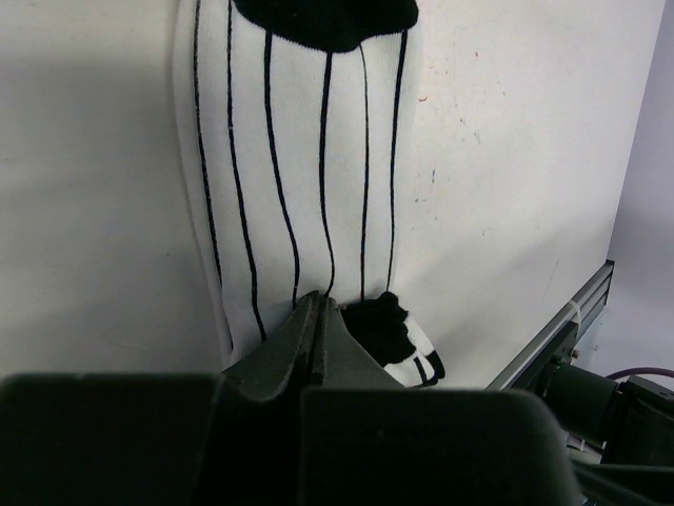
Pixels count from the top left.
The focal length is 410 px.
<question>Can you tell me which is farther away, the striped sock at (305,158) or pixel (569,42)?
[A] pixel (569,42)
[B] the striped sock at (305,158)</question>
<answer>[A] pixel (569,42)</answer>
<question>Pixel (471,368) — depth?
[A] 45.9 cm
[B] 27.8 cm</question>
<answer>[B] 27.8 cm</answer>
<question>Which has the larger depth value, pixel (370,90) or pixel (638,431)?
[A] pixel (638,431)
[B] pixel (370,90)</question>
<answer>[A] pixel (638,431)</answer>
